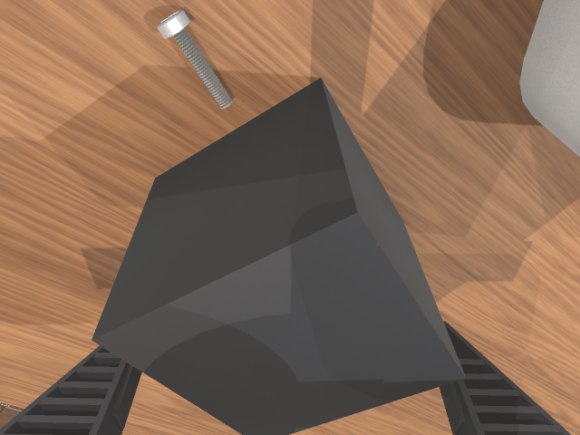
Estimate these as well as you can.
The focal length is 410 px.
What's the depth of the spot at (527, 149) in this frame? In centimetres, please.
13.1 centimetres

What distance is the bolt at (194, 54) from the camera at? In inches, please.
4.1 inches

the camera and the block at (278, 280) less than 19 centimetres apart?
yes

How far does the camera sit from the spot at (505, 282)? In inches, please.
6.7 inches

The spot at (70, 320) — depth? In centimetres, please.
17.4 centimetres

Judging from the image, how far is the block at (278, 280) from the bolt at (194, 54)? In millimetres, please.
63 millimetres

